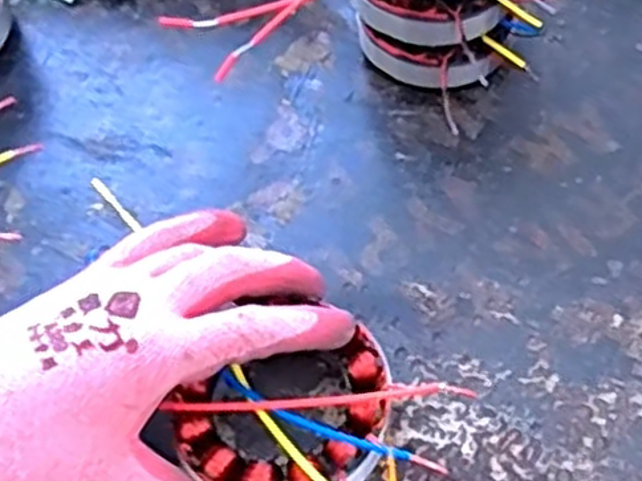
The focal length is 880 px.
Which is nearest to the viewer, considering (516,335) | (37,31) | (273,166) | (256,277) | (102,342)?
(102,342)

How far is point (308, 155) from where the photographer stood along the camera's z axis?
1.508 feet

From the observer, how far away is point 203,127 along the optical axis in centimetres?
47.5

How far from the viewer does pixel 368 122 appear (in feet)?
1.540

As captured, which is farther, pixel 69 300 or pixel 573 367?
pixel 573 367

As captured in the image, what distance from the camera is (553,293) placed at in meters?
0.405

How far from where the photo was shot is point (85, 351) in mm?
319

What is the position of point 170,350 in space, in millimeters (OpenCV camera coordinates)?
(-52, 39, 325)

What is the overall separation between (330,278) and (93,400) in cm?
13.6

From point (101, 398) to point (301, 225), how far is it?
5.91 inches

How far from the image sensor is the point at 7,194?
45.9 cm

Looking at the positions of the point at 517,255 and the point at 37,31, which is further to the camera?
the point at 37,31

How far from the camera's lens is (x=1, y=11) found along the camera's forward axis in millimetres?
497

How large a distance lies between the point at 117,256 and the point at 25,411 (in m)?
0.079

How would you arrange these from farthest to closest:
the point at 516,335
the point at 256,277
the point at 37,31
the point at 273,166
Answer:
the point at 37,31 → the point at 273,166 → the point at 516,335 → the point at 256,277

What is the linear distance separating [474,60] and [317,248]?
5.13 inches

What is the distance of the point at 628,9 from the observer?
1.628 ft

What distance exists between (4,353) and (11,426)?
0.027m

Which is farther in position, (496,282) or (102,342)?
(496,282)

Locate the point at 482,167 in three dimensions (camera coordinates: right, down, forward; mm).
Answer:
(84, -38, 446)

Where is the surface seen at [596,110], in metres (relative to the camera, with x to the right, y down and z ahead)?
(0.150, -0.071, 0.458)

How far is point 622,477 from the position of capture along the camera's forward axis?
1.168 feet
